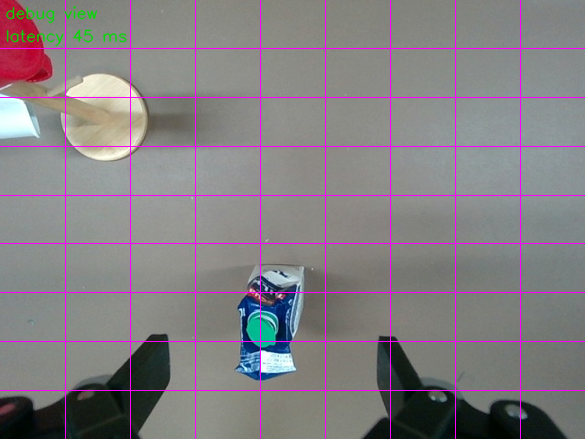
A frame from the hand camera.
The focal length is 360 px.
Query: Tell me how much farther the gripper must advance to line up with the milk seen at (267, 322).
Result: 18.9 cm
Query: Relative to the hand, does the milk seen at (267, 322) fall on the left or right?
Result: left
